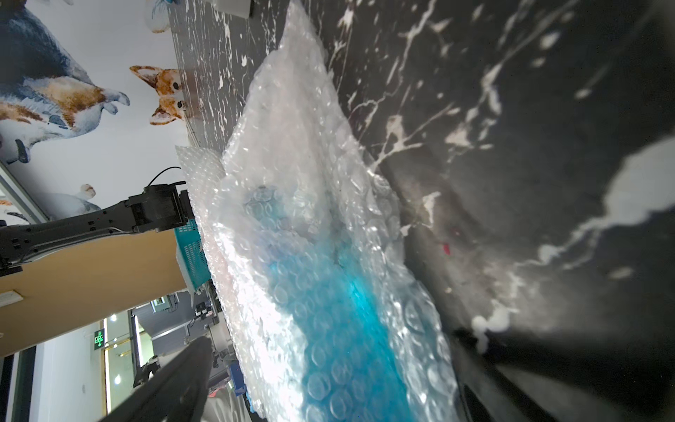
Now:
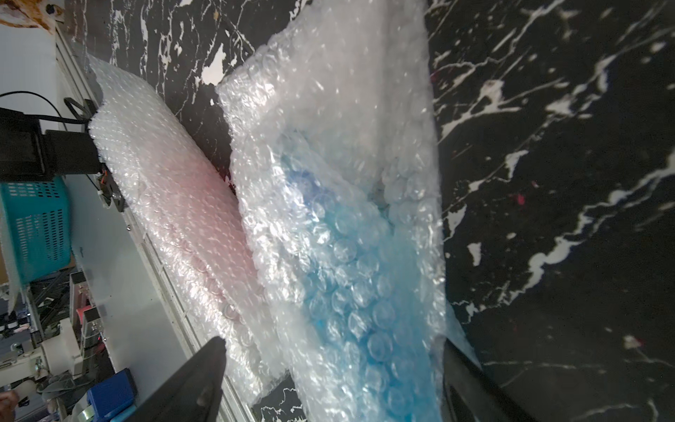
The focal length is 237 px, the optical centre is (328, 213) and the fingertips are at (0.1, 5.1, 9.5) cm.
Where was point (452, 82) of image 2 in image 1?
[364, 123]
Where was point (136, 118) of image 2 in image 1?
[200, 185]
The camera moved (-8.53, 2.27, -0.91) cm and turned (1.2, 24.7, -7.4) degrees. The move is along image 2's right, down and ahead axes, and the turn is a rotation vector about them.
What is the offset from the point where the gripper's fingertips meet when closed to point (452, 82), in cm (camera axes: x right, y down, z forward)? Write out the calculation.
Same point in image 1: (364, 123)
Lens distortion: small
Corrected for the turn = (364, 123) rotated by (-1.2, -24.7, 7.4) degrees = (272, 126)
Shift in x = 272 - 452 = -180 px
Pixels from centre = 272 - 328 = -56 px
Depth = (focal length × move right - pixels from centre × move ahead) / shift = (237 × (-8.53) - (-56) × (-0.91)) / (-180) = (-2021.61 - 50.96) / (-180) = -2072.57 / (-180) = 11.5 cm
Right of the camera ≈ 6.0 cm
Down from the camera ≈ -6.0 cm
From the fingertips = (right, down, depth) - fingertips = (6.0, -6.0, 11.5) - (0.1, 5.1, 9.5) = (5.9, -11.1, 2.0) cm
Would the fingertips close on that exact spot? no
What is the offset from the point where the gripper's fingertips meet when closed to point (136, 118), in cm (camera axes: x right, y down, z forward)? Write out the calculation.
Same point in image 1: (200, 185)
Lens distortion: small
Corrected for the turn = (200, 185) rotated by (-1.2, -24.7, 7.4) degrees = (22, 146)
Shift in x = 22 - 136 = -114 px
Pixels from centre = 22 - 328 = -306 px
Depth = (focal length × move right - pixels from centre × move ahead) / shift = (237 × (-8.53) - (-306) × (-0.91)) / (-114) = (-2021.61 - 278.46) / (-114) = -2300.07 / (-114) = 20.2 cm
Right of the camera ≈ -16.4 cm
Down from the camera ≈ -7.6 cm
From the fingertips = (right, down, depth) - fingertips = (-16.4, -7.6, 20.2) - (0.1, 5.1, 9.5) = (-16.5, -12.7, 10.7) cm
Would the fingertips close on that exact spot? no
